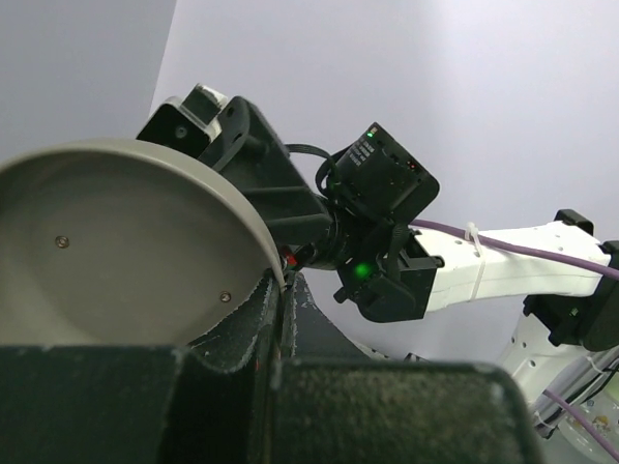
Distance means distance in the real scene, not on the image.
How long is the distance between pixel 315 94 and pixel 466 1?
28.0 centimetres

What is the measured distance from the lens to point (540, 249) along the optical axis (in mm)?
370

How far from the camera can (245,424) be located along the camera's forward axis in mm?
56

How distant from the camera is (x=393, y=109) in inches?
28.12

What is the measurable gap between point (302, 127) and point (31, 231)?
65.5 cm

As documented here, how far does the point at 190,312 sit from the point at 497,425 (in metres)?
0.147

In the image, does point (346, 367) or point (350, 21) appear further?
point (350, 21)

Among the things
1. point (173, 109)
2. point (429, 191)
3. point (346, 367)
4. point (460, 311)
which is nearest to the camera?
point (346, 367)

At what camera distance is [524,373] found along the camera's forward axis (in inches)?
18.45

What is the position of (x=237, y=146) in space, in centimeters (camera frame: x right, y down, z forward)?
(-3.7, -4.4, 20.6)

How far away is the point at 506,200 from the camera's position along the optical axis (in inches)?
28.70

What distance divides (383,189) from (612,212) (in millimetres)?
623

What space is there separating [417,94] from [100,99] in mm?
536

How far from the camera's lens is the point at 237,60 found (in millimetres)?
742

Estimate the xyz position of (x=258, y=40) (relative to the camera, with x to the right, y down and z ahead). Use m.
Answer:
(-0.092, -0.343, 0.722)

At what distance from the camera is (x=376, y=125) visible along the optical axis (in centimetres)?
28.8

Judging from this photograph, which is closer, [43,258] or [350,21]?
[43,258]

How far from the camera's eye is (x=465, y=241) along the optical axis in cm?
36.5

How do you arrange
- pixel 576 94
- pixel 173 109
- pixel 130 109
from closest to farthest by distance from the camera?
pixel 173 109 → pixel 576 94 → pixel 130 109

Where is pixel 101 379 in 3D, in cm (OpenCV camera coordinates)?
(-1.7, 1.2, 3.2)

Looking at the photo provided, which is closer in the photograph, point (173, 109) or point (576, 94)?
point (173, 109)

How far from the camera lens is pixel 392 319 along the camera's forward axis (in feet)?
1.083

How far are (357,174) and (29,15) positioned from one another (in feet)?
1.561
